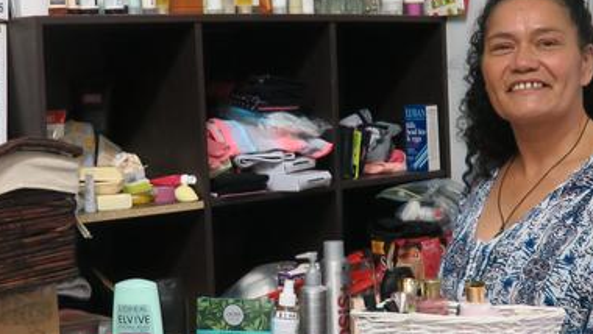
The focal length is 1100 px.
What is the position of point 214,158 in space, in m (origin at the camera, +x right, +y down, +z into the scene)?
(-0.16, -0.02, 2.20)

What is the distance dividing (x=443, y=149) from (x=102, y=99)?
32.4 inches

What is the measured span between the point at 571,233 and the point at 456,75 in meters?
0.88

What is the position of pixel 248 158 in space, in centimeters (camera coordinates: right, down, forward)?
(-10, -2, 220)

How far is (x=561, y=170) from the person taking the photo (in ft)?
6.32

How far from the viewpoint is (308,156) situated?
7.51ft

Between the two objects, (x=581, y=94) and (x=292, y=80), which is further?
(x=292, y=80)

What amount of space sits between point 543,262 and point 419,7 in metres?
0.88

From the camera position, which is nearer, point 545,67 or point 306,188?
point 545,67

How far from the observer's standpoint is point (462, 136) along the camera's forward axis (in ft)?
7.49

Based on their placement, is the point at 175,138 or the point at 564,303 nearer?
the point at 564,303

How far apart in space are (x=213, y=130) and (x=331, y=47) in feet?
1.02

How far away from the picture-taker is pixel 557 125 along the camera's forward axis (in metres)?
1.93

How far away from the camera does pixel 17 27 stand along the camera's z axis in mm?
1918

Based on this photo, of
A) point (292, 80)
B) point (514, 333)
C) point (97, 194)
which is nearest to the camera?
point (514, 333)

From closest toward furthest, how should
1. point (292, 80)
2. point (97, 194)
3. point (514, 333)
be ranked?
1. point (514, 333)
2. point (97, 194)
3. point (292, 80)

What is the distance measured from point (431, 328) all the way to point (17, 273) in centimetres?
64

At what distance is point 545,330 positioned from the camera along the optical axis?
1.67m

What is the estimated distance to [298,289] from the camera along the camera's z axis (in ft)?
6.87

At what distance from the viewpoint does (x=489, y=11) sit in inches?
79.2

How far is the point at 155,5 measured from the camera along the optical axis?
2.11 meters

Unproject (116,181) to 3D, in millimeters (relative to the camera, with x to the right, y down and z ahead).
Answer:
(-328, 27, 2003)

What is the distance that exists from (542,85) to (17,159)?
89cm
